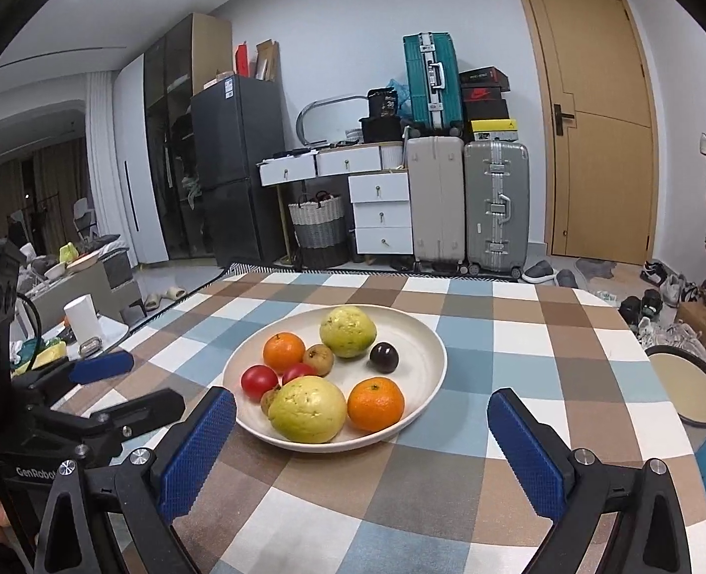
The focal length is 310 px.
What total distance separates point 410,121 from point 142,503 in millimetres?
2030

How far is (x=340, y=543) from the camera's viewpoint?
127 millimetres

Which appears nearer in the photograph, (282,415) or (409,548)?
(409,548)

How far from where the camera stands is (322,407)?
18.2 centimetres

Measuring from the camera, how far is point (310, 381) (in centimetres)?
19.6

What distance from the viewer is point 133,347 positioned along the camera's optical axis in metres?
0.37

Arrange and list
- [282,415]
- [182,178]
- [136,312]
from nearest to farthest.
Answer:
[282,415] → [136,312] → [182,178]

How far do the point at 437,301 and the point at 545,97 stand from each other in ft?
7.63

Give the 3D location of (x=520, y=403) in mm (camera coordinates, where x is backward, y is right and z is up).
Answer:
(-87, 56, -39)

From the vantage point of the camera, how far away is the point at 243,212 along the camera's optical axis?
227.5cm

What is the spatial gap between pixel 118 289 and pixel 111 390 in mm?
1685

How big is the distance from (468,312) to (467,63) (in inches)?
92.09

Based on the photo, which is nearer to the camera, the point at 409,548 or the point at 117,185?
the point at 409,548

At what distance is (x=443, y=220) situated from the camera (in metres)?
1.73

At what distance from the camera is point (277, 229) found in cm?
243.8

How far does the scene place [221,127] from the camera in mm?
2043

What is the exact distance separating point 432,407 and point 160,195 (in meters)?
3.61

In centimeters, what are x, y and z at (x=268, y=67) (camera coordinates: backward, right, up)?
(-219.5, -78.1, 202.3)

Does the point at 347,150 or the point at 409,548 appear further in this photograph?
the point at 347,150

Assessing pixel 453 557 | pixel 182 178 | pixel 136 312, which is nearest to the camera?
pixel 453 557

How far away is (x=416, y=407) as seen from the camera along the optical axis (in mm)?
217

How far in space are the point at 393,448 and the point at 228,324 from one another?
0.993 ft

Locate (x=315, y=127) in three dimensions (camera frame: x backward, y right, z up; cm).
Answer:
(-234.3, -32.5, 135.9)
